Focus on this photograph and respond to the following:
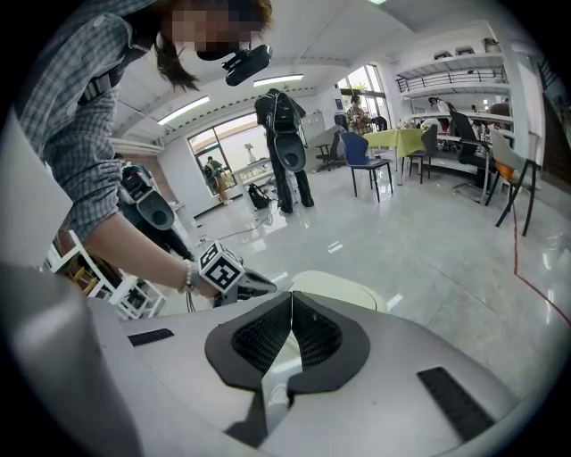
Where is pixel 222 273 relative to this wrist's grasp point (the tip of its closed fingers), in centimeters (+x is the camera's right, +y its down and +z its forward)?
(-12.7, 3.3, 13.1)

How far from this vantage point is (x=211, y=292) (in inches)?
9.52

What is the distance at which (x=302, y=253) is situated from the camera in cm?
111.1

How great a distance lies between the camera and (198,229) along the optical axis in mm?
2734

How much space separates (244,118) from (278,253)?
4622 mm

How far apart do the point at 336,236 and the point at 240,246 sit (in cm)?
107.1

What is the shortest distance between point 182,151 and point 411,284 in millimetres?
5539

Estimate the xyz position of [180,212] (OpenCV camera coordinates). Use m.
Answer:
(-2.863, -0.425, 2.887)

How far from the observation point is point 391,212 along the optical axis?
1.16 meters

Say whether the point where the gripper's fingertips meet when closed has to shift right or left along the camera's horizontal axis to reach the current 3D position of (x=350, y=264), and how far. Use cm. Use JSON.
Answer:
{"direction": "right", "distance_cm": 40.2}

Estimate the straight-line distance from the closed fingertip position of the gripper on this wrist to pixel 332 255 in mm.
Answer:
939

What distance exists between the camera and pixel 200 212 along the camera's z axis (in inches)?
159.23

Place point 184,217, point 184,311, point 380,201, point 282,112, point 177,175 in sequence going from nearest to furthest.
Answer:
point 184,311 → point 282,112 → point 380,201 → point 184,217 → point 177,175

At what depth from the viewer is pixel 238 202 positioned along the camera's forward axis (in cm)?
364.1

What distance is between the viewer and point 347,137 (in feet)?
4.62

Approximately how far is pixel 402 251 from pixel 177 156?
5.50m

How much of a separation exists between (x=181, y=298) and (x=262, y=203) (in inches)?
76.04

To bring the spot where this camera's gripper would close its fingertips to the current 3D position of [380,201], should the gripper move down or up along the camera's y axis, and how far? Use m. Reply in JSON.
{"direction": "up", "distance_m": 0.381}

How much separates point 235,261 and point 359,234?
106.0cm

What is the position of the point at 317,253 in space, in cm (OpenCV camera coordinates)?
(20.1, 19.5, 105.0)

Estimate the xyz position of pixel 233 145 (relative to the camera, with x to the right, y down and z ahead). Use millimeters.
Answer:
(-1901, -2711, 3772)

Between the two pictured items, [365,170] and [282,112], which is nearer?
[282,112]

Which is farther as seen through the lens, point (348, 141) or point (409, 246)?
point (348, 141)

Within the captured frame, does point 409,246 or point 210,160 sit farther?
point 210,160

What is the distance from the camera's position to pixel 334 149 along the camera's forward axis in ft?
11.17

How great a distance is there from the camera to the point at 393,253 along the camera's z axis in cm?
79.5

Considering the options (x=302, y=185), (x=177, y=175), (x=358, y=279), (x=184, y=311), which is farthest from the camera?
(x=177, y=175)
